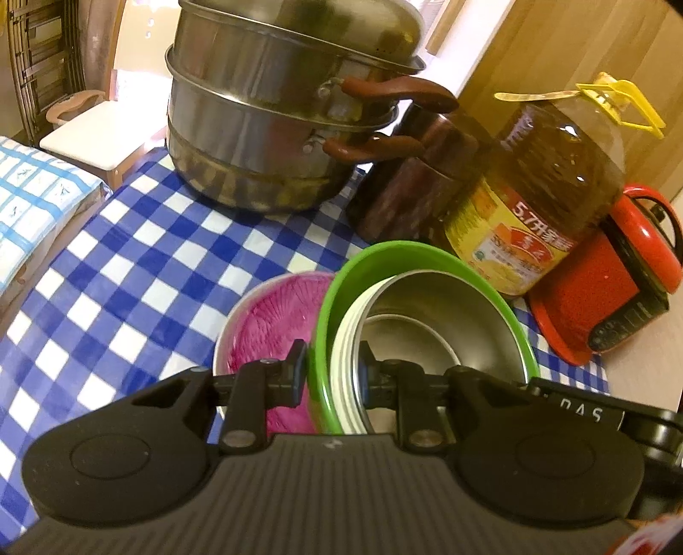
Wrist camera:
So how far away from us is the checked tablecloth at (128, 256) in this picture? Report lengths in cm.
That's 27.1 centimeters.
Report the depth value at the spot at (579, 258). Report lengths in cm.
Roughly 35.7 centimeters.
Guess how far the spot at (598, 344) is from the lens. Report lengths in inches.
I'd say 13.5 inches.
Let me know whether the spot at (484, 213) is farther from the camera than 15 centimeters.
yes
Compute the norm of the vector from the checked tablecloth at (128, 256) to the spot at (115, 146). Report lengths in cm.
About 82.8 centimeters, straight-line.
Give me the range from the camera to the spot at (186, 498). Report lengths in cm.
About 4.1 centimeters.
